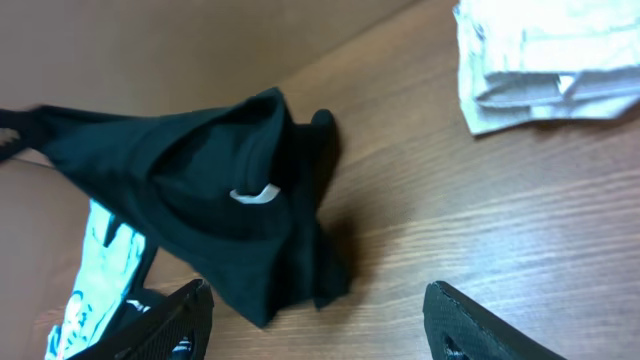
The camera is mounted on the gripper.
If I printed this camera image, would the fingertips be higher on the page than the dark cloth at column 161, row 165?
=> no
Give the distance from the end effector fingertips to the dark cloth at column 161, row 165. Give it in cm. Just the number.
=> 20.0
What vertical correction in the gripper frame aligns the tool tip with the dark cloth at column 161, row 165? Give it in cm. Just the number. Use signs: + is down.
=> 2.3
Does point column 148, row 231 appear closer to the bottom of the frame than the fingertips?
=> no
